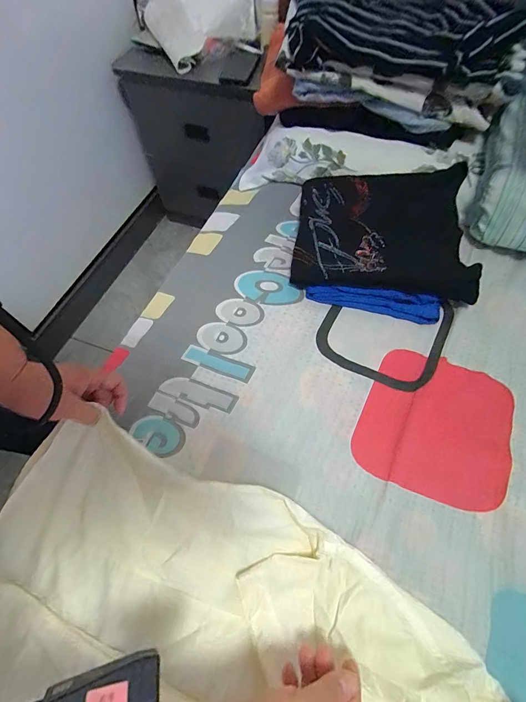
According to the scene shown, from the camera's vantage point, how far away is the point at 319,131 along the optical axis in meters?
0.669

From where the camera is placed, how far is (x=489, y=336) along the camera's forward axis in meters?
0.515

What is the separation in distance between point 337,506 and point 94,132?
1.397 metres

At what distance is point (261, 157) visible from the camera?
709 millimetres

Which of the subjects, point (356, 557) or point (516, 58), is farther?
point (516, 58)

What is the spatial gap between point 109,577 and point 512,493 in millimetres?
486

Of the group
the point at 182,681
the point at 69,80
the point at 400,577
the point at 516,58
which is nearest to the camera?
the point at 182,681

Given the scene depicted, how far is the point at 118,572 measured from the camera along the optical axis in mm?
363

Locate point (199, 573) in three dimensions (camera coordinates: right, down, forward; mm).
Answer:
(-68, 239, 359)

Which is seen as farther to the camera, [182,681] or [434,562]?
[434,562]

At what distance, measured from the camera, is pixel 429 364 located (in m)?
0.497

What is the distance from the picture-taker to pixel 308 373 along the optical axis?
1.557 ft

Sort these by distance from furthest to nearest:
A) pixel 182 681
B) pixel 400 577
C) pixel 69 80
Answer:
pixel 69 80
pixel 400 577
pixel 182 681

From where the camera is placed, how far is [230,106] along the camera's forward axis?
2.874ft

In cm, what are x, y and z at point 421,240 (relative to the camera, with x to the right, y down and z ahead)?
(26.3, -18.3, 55.5)

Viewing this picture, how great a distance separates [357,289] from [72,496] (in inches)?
18.76

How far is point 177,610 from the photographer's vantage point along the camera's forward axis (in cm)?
34.9

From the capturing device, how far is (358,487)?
16.30 inches

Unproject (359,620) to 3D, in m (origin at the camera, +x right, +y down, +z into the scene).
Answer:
(0.097, 0.269, 0.333)

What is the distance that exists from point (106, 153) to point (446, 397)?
4.457 feet

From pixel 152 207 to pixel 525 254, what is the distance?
1.269 m

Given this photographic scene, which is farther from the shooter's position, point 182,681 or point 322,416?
point 322,416

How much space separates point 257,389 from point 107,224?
1.274 meters
